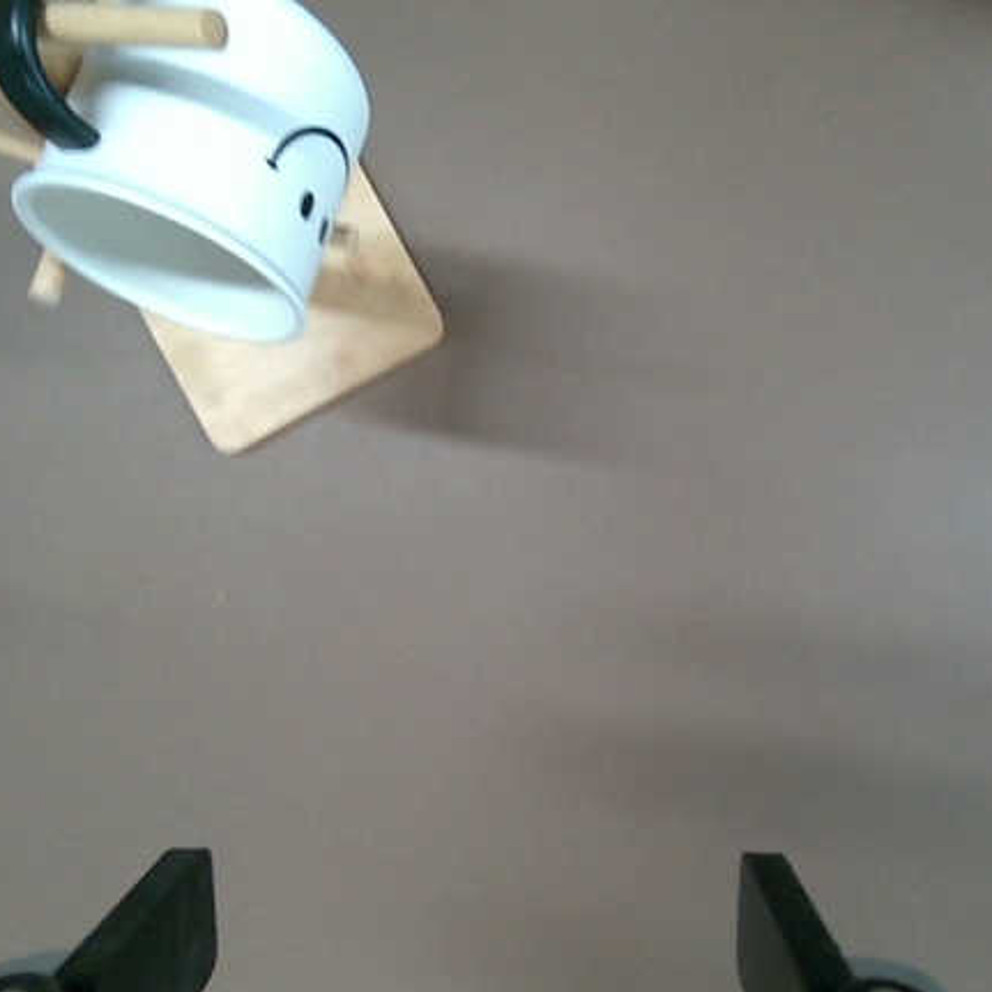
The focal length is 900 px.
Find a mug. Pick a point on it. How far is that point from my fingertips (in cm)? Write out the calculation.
Where the fingertips would meet: pixel (476, 899), depth: about 16.4 cm
Mug: pixel (189, 178), depth: about 26.3 cm
Forward = object depth - fingertip depth = 26.3 - 16.4 = 9.9 cm
Right of the fingertips: about -9.1 cm
Down from the fingertips: about -17.6 cm
Distance = sqrt(forward^2 + right^2 + down^2) = sqrt(9.9^2 + (-9.1)^2 + (-17.6)^2) = 22.1 cm
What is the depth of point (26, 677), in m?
0.565
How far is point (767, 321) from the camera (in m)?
0.547
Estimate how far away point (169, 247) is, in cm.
32.6
